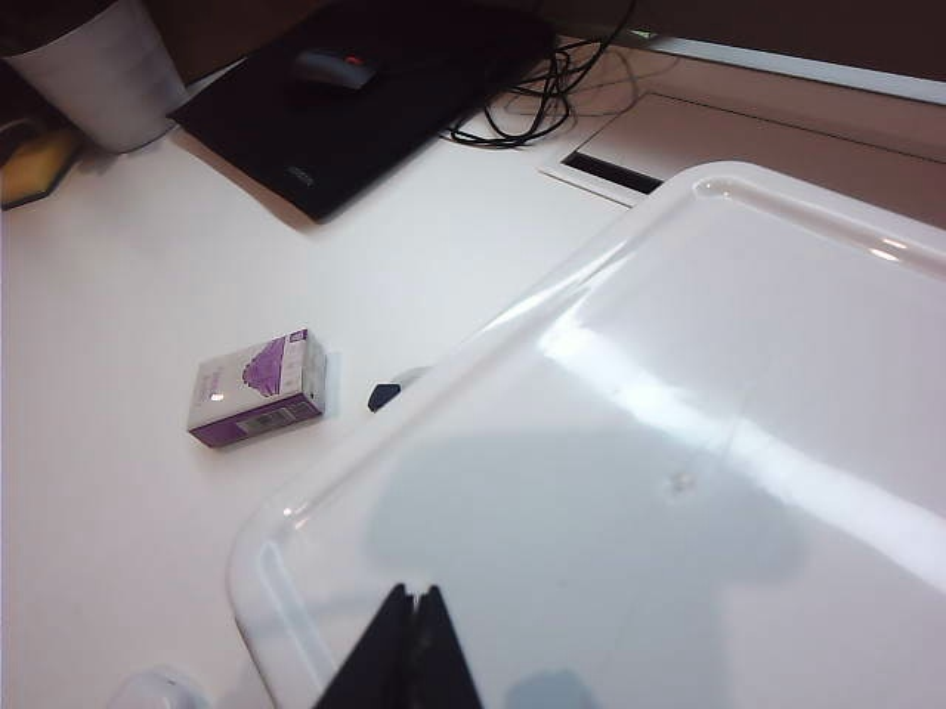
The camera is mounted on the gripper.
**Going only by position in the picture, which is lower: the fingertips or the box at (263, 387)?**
the fingertips

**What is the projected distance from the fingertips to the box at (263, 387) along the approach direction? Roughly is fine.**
26 cm

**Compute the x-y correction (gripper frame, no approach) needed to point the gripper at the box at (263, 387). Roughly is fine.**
left 12 cm and down 14 cm

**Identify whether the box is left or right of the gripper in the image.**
left

